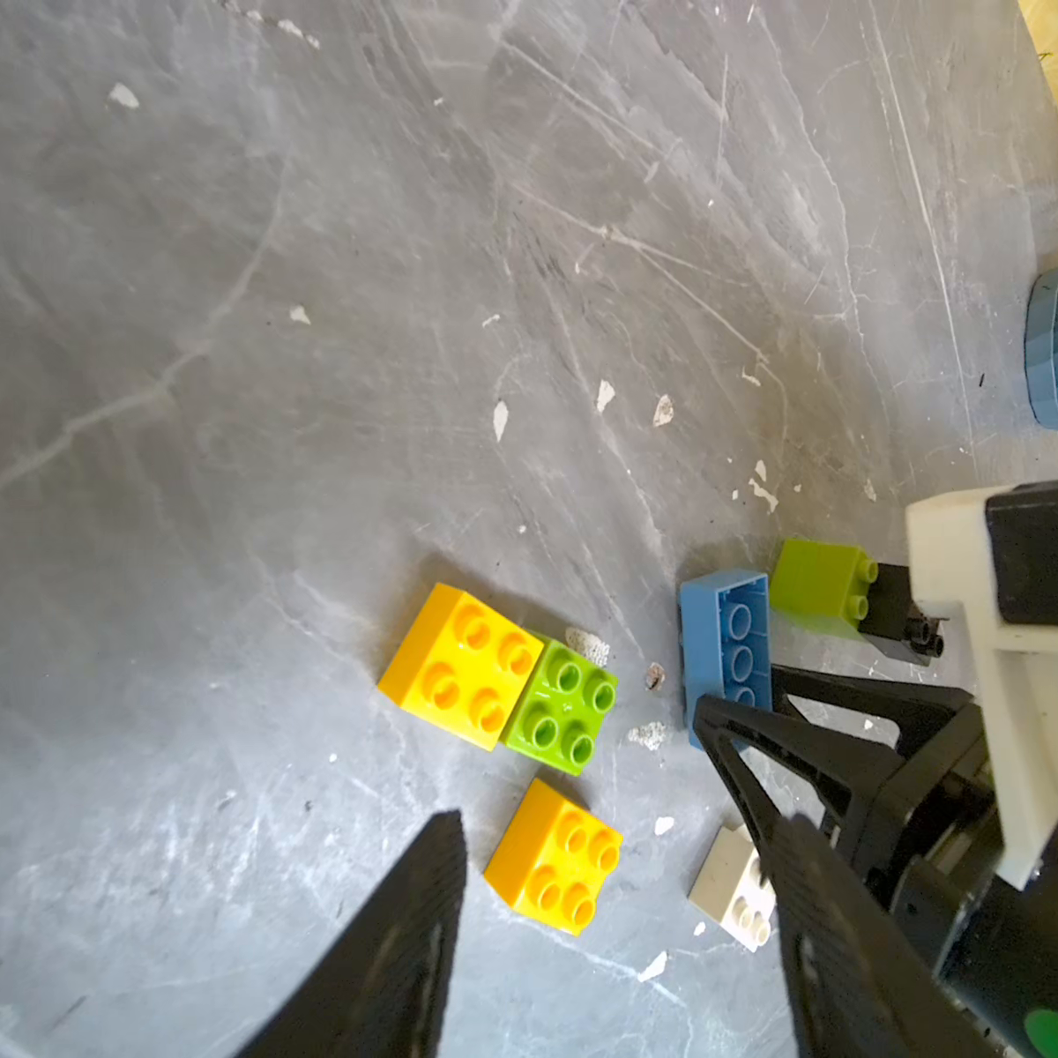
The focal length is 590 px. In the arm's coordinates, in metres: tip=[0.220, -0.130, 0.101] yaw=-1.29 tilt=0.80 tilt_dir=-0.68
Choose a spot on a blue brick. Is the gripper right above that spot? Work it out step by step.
Blue brick: pixel (726, 600)
Going straight down, the gripper lands at: (419, 712)
Error right in the picture ≈ 0.121 m
Error up in the picture ≈ 0.013 m
Picture right, in the arm's axes = (cos(yaw), sin(yaw)) = (cos(-1.29), sin(-1.29)) = (0.277, -0.961)
Picture up, in the arm's axes = (-sin(yaw), cos(yaw)) = (0.961, 0.277)
Move = error right × picture right + error up × picture up = 0.121 × (0.277, -0.961) + 0.013 × (0.961, 0.277) = (0.046, -0.113) m
Goal = tip + move = (0.220, -0.130) + (0.046, -0.113) = (0.266, -0.243) m
Length of the move = √(0.046² + (-0.113)²) = 0.122 m
Lined up (within 0.02 m)? 0.122 ≥ 0.02, so no
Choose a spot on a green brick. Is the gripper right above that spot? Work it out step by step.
Green brick: pixel (567, 699)
Going straight down, the gripper lands at: (419, 712)
Error right in the picture ≈ 0.047 m
Error up in the picture ≈ -0.007 m, ignoring height (the point only appears above the landing spot because of the viewpoint)
Picture right, in the arm's axes = (cos(yaw), sin(yaw)) = (cos(-1.29), sin(-1.29)) = (0.277, -0.961)
Picture up, in the arm's axes = (-sin(yaw), cos(yaw)) = (0.961, 0.277)
Move = error right × picture right + error up × picture up = 0.047 × (0.277, -0.961) + (-0.007) × (0.961, 0.277) = (0.006, -0.047) m
Goal = tip + move = (0.220, -0.130) + (0.006, -0.047) = (0.226, -0.177) m
Length of the move = √(0.006² + (-0.047)²) = 0.047 m
Lined up (within 0.02 m)? 0.047 ≥ 0.02, so no
